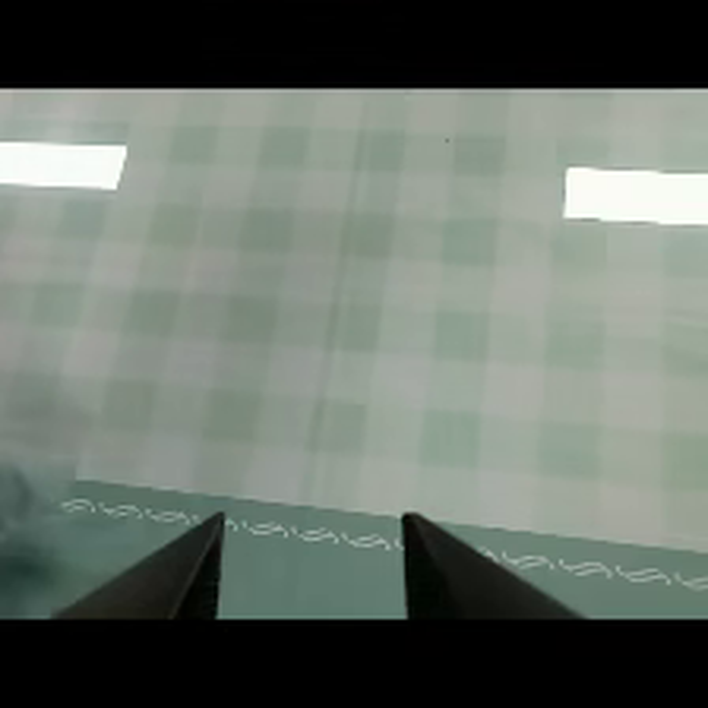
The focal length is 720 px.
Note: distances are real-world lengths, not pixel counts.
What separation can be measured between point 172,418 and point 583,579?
30.4cm

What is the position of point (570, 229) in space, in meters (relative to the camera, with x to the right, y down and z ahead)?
(0.198, -0.124, 0.546)

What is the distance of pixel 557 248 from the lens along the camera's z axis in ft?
1.779

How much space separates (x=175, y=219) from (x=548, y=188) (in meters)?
0.297

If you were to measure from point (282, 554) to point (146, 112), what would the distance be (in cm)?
40.2

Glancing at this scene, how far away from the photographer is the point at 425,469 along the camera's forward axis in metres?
0.501

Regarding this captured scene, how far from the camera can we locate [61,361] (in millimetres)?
567

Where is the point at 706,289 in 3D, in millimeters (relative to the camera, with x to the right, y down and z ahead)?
(284, -74, 519)

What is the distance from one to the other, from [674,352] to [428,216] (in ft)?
0.669

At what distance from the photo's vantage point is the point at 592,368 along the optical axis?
1.669 feet

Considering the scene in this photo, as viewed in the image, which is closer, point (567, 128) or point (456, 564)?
point (456, 564)

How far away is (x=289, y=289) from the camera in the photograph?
0.563m

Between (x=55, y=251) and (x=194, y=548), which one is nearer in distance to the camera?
(x=194, y=548)

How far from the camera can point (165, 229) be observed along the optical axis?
0.594m

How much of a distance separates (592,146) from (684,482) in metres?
0.269

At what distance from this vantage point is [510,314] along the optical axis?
53.1cm

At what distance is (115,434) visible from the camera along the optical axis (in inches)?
21.31

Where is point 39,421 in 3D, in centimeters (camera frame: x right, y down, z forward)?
(-20.4, 2.2, 55.3)

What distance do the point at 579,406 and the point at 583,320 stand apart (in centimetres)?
6.5

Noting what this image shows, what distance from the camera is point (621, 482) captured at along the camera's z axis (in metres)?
0.479
